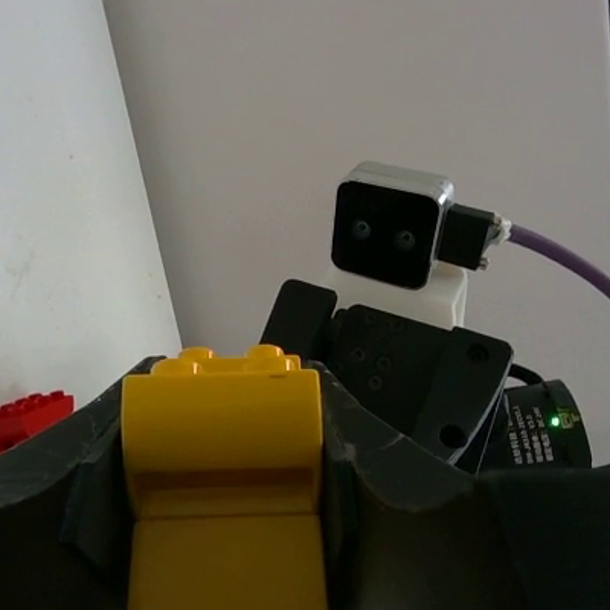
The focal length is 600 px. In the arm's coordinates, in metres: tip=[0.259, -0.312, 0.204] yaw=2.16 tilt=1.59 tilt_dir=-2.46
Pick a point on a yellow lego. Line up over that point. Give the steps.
Yellow lego: pixel (223, 433)
Going straight down, the gripper lands: left of the picture
Offset right in the picture ≈ -0.033 m, ignoring height (the point only appears right of the landing spot because of the viewpoint)
Offset up in the picture ≈ -0.040 m
Picture right, in the arm's axes = (cos(yaw), sin(yaw)) = (cos(2.16), sin(2.16)) = (-0.556, 0.831)
Picture up, in the arm's axes = (-sin(yaw), cos(yaw)) = (-0.831, -0.556)
Move = offset right · picture right + offset up · picture up = -0.033 · (-0.556, 0.831) + (-0.040) · (-0.831, -0.556) = (0.052, -0.005) m
Goal = tip + move = (0.259, -0.312) + (0.052, -0.005) = (0.311, -0.317) m
Distance to move = √(0.052² + (-0.005)²) = 0.052 m
Lined up before moving (within 0.02 m)? 0.052 ≥ 0.02, so no
